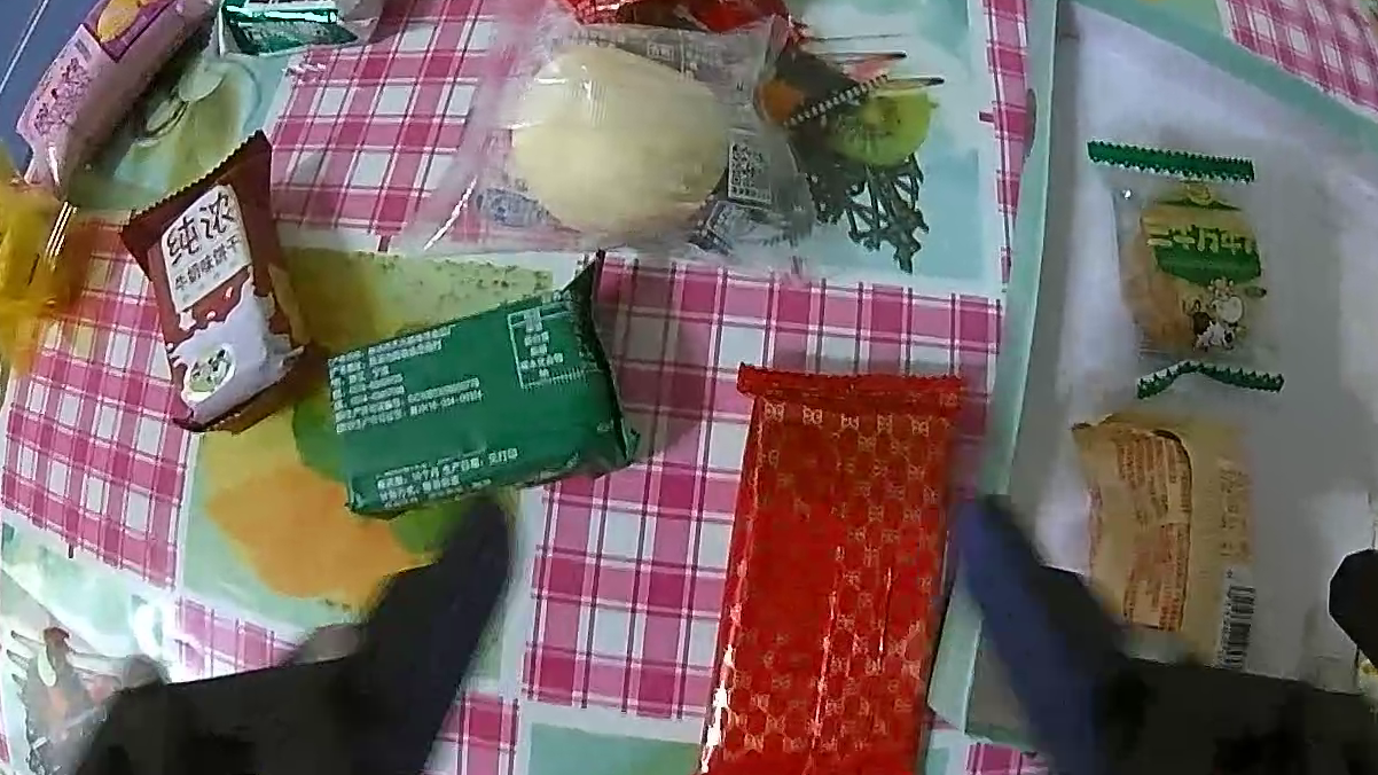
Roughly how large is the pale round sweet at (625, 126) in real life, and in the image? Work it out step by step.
True size ~ 4.6 cm
Endpoints: (575, 228), (657, 63)
Apparent size = sqrt((657 - 575)**2 + (228 - 63)**2) = 184 px
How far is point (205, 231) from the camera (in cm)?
16.7
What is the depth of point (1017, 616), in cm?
8.5
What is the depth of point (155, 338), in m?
0.183
